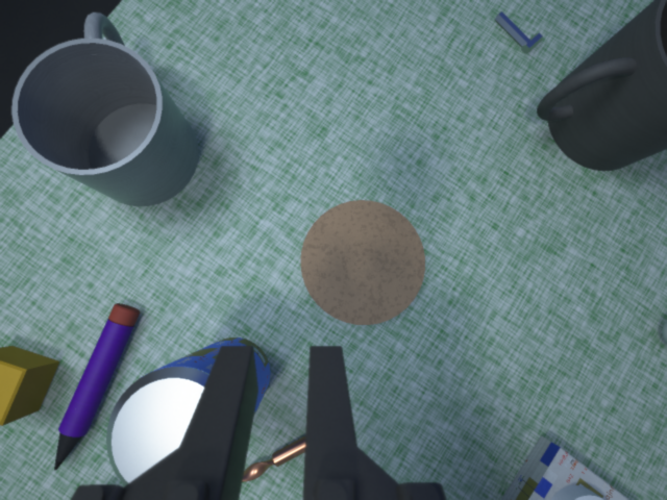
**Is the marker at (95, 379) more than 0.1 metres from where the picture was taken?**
yes

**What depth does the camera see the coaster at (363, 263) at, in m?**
about 0.299 metres

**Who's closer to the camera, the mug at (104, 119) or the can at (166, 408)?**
the can

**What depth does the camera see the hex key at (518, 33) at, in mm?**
about 328 millimetres

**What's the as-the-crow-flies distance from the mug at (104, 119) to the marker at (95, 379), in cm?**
about 19.4 centimetres

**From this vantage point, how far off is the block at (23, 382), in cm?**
about 24.7 centimetres

